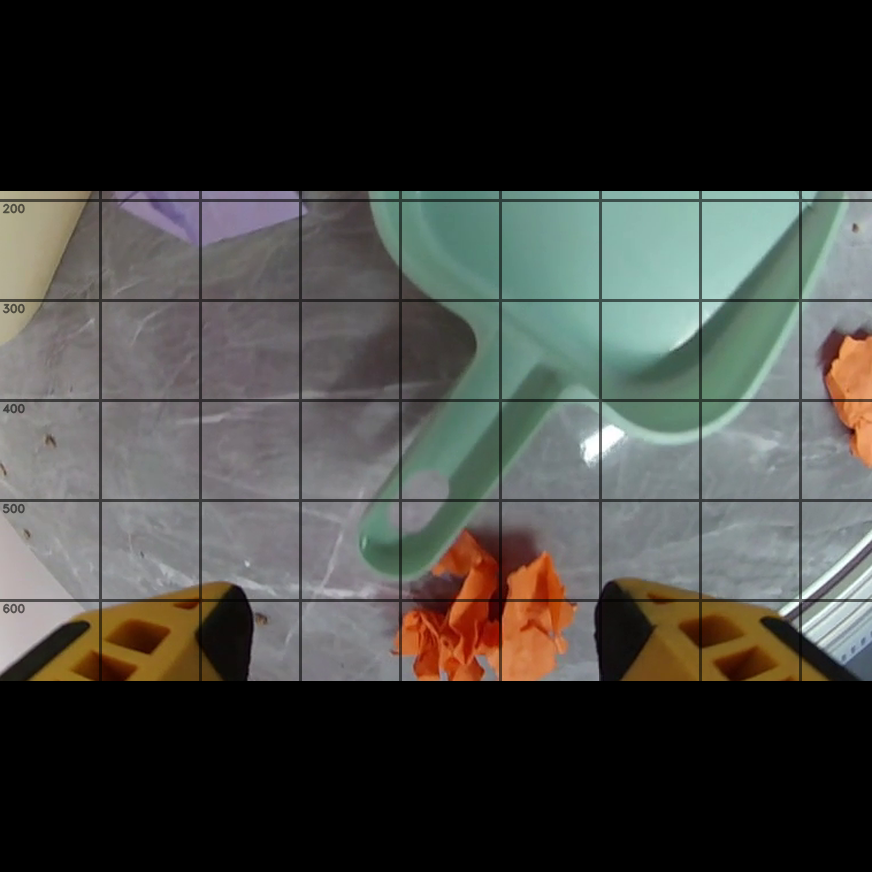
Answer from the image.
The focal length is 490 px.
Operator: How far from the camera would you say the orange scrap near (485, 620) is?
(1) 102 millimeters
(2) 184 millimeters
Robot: (2) 184 millimeters
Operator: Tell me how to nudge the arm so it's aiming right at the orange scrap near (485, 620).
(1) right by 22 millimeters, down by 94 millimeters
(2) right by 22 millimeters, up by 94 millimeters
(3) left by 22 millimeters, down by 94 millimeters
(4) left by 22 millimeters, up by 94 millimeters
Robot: (1) right by 22 millimeters, down by 94 millimeters
